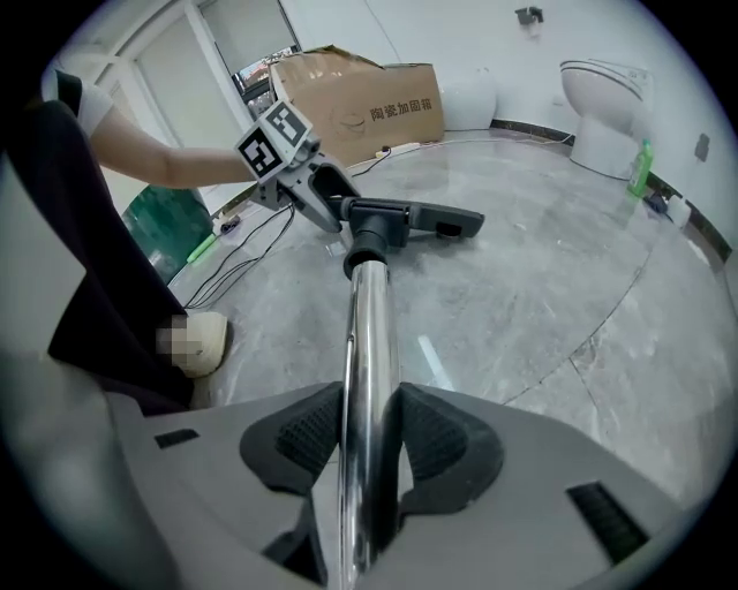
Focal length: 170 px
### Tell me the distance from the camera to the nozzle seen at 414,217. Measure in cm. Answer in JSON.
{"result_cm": 22.2}

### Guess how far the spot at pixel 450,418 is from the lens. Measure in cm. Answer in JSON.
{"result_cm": 6.1}

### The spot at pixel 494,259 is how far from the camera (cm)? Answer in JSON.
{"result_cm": 20.3}

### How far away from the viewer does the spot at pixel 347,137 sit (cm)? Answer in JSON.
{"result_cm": 68.6}

